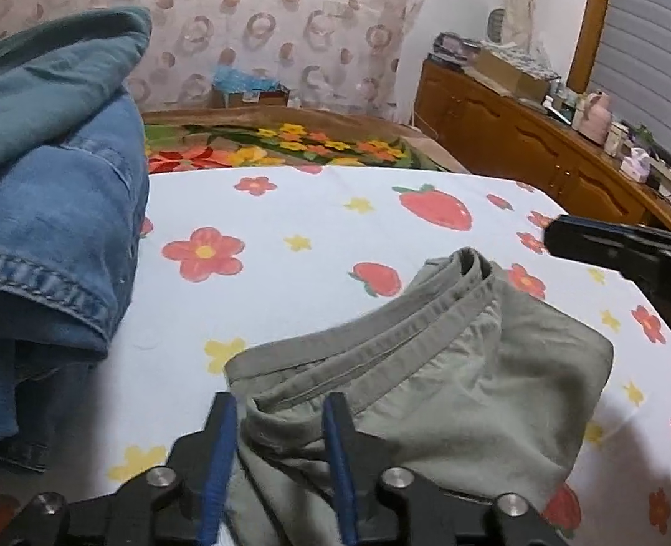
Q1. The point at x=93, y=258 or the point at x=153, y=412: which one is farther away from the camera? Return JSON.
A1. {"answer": "point at x=153, y=412"}

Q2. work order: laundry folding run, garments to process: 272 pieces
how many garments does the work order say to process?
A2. 272 pieces

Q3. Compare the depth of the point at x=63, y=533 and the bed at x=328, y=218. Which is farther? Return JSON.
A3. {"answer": "bed at x=328, y=218"}

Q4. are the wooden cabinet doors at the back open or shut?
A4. they look shut.

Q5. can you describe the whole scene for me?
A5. black and blue gripper fingers are in front of a grey-green piece of clothing lying on a white surface with a strawberry and flower print, and blue denim and a teal fabric are piled on the left. behind that there's a brown and green floral cover and a patterned curtain. a wooden cabinet on the right has boxes, bottles and other bits on top.

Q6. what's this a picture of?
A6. a robot gripper is reaching toward a grey-green garment on a white cloth printed with strawberries and flowers, with some blue denim off to the left.

